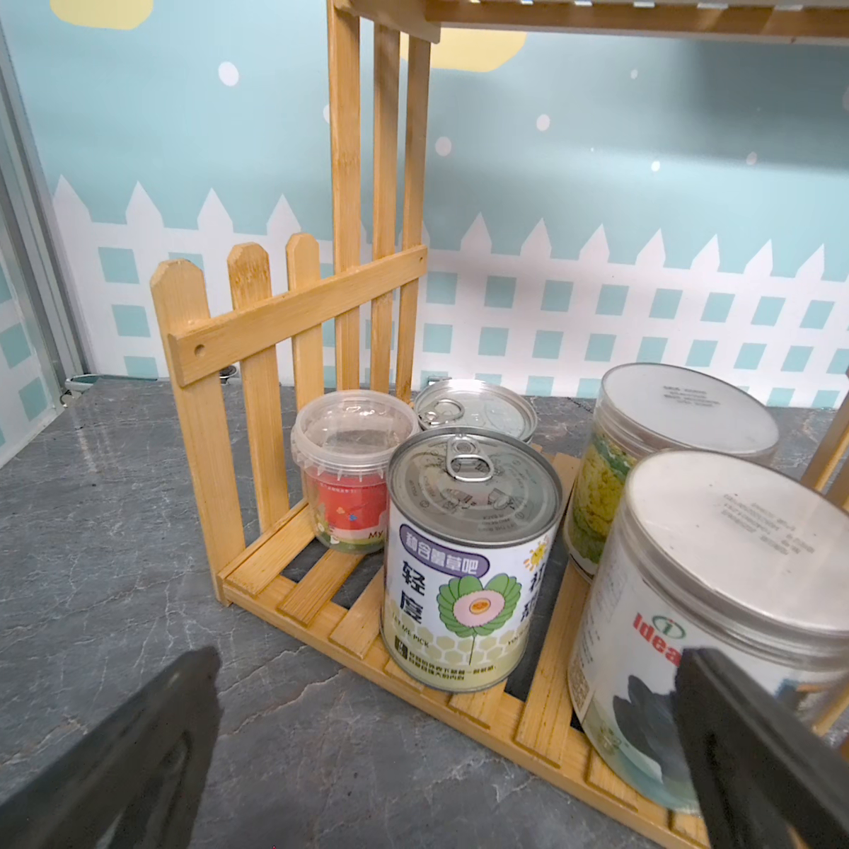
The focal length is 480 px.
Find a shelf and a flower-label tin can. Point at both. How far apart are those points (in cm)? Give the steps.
Shelf: pixel (270, 324), depth ≈ 22.6 cm
Flower-label tin can: pixel (465, 559), depth ≈ 17.5 cm
Gap in the image plane ≈ 12.7 cm
Depth gap = 22.6 − 17.5 = 5.1 cm
Distance = √(gap in the image plane² + depth gap²) = √(12.7² + 5.1²) = 13.7 cm
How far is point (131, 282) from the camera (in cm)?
44.1
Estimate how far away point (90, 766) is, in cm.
6.4
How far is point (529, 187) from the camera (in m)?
0.437
